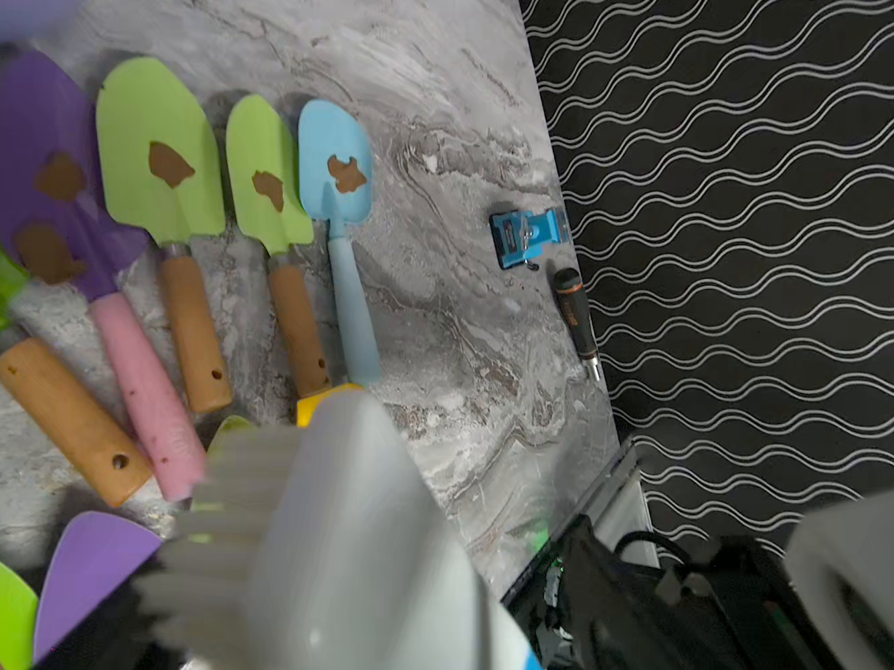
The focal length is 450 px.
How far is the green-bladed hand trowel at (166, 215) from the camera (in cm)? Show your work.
True span ≈ 18.9 cm
Edges: (147, 57), (191, 408)
Apparent span = √((191 − 147)² + (408 − 57)²) = 354 px
Depth = focal length × true span ÷ apparent span = 450 × 18.9 ÷ 354 = 24.0 cm
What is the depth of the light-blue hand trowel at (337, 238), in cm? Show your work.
True span ≈ 17.5 cm
Edges: (332, 103), (342, 345)
Apparent span = √((342 − 332)² + (345 − 103)²) = 242 px
Depth = focal length × true span ÷ apparent span = 450 × 17.5 ÷ 242 = 32.5 cm
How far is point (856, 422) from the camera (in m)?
0.513
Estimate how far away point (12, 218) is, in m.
0.206
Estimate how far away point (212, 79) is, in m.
0.298
